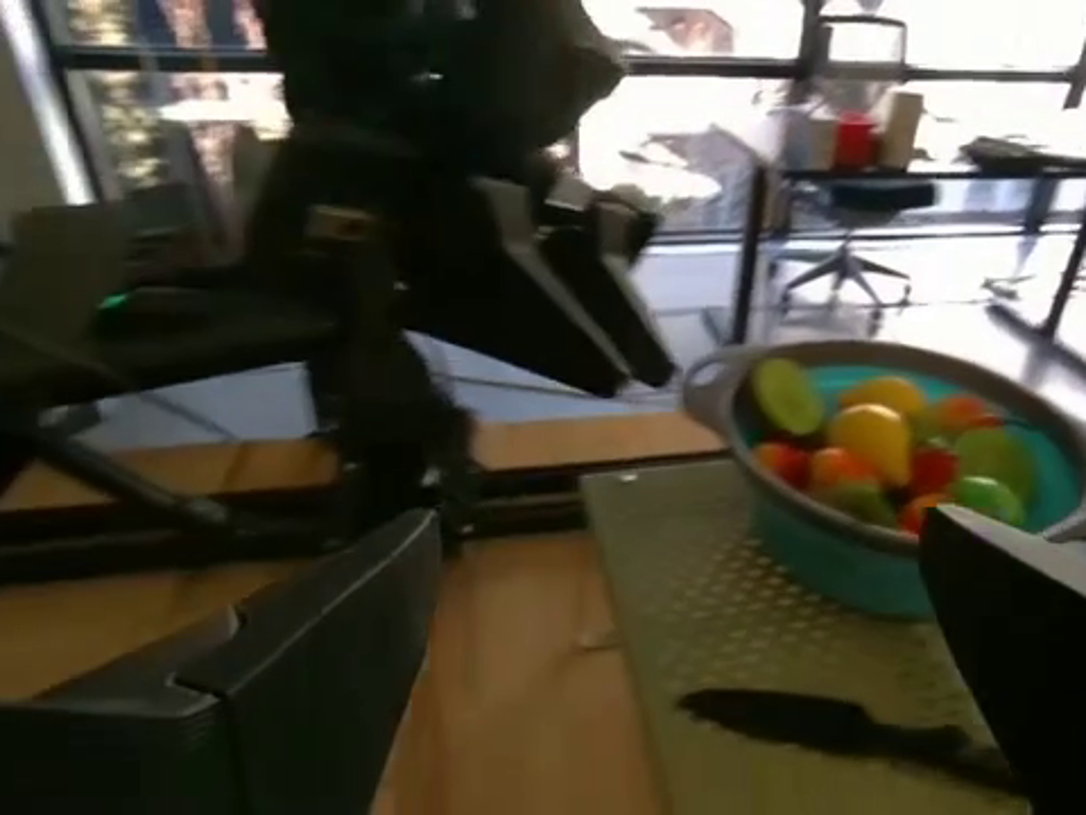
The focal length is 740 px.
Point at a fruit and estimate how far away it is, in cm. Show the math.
Pixel: (869, 433)
Opposite edges: (840, 412), (909, 461)
Span in the image = √((909 − 840)² + (461 − 412)²) = 85 px
True span ≈ 4.3 cm
Distance = focal length × true span / span in the image = 740 × 4.3 / 85 = 37.4 cm
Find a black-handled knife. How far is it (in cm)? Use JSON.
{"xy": [820, 723], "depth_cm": 32.0}
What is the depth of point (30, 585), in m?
0.573
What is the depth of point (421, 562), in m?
0.096
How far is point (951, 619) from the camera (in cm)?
9.8
